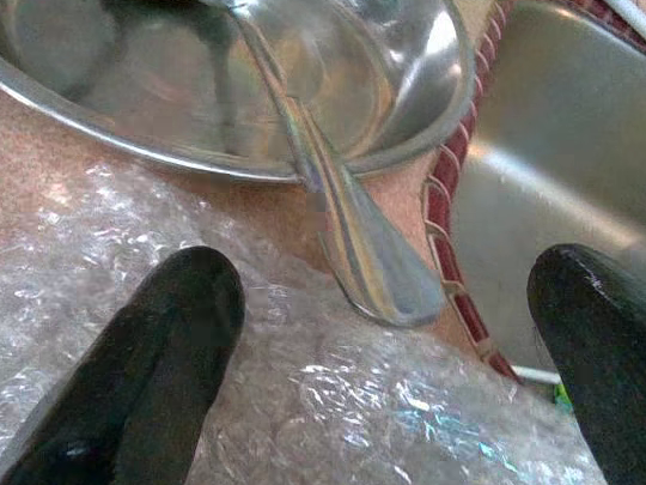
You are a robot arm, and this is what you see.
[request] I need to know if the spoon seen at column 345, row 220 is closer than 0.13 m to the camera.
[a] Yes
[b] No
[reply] a
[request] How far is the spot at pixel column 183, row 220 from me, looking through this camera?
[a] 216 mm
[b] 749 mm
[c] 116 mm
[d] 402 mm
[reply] c
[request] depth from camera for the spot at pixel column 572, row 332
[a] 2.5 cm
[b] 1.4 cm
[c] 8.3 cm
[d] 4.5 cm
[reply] c
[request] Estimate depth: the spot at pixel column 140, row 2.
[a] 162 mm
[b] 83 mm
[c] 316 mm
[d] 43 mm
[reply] a
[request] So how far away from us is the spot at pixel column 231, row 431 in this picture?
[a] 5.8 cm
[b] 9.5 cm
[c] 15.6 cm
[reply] b
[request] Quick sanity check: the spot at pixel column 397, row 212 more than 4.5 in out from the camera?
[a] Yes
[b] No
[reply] a
